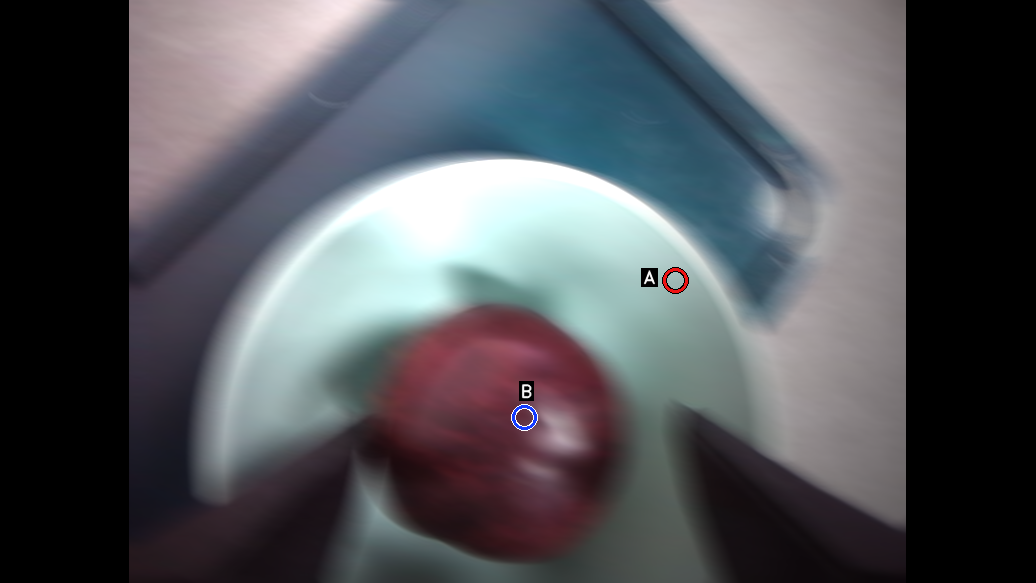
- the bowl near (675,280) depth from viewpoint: 0.137 m
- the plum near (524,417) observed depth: 0.111 m
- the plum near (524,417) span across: 0.055 m
